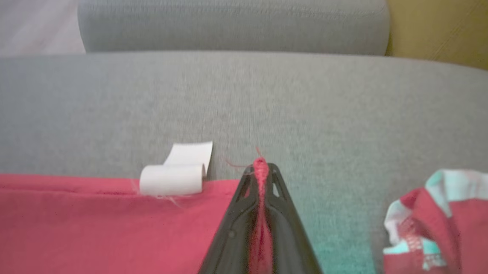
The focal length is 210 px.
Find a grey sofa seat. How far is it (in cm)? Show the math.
Position in the image: (312, 18)
Edge pixels: (78, 19), (388, 19)
Apparent span = 388 - 78 = 310 px
True span ≈ 51.5 cm
Distance from the camera = focal length · true span / apparent span = 210 · 51.5 / 310 = 34.9 cm
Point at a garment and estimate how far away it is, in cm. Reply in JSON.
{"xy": [458, 223], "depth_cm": 8.5}
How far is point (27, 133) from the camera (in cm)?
13.9
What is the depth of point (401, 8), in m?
0.36
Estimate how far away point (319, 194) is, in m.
0.12
